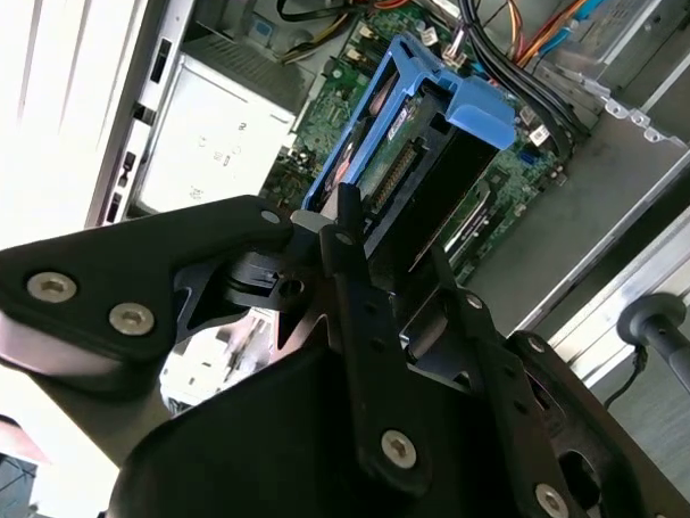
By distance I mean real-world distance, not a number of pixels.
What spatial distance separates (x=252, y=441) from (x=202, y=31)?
315mm

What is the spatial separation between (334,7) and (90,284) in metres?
0.373

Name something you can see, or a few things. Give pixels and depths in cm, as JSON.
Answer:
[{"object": "disk", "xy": [424, 161], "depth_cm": 12.9}]

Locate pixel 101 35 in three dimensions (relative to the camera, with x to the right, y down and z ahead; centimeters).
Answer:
(-14.4, -13.2, 26.5)

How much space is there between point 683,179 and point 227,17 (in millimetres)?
309

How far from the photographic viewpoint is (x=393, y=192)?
0.137 metres

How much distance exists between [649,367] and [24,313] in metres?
2.126

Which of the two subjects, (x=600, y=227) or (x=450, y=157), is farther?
(x=600, y=227)

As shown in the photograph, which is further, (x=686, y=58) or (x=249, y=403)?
(x=686, y=58)

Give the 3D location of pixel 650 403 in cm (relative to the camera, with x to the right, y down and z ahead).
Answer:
(127.5, 60.2, 184.0)

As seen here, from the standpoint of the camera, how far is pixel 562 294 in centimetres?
34.5

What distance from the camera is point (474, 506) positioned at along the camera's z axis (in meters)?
0.069

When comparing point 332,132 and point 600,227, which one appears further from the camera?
point 332,132

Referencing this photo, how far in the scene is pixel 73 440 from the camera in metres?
0.064

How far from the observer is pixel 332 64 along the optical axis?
41.1cm

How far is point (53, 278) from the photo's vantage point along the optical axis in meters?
0.069

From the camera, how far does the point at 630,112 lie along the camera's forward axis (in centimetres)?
28.3

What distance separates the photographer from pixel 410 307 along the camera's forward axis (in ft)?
0.445
